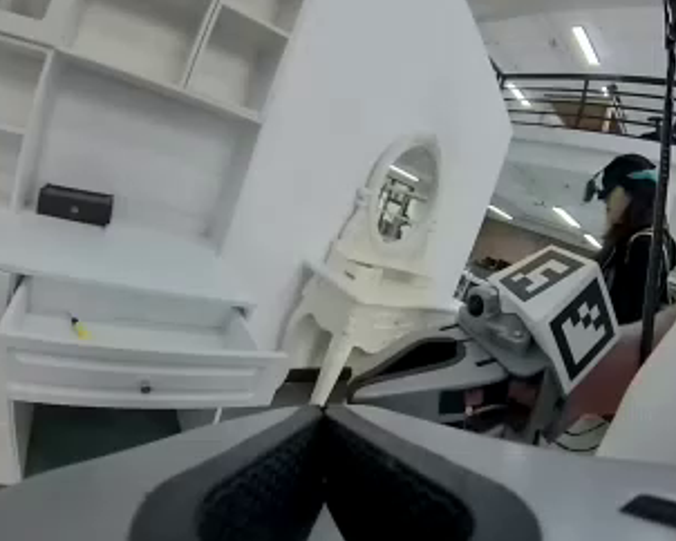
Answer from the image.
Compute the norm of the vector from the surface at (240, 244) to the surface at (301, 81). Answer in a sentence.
That's roughly 0.76 meters.
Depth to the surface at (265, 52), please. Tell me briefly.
1.12 meters from the camera.
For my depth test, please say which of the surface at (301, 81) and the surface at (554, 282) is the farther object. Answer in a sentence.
The surface at (301, 81) is further.
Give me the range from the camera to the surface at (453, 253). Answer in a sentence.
Its depth is about 2.38 meters.
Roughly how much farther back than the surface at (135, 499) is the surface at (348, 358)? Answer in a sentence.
My estimate is 1.38 meters.
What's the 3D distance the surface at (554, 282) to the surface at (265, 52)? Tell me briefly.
About 1.32 meters, straight-line.
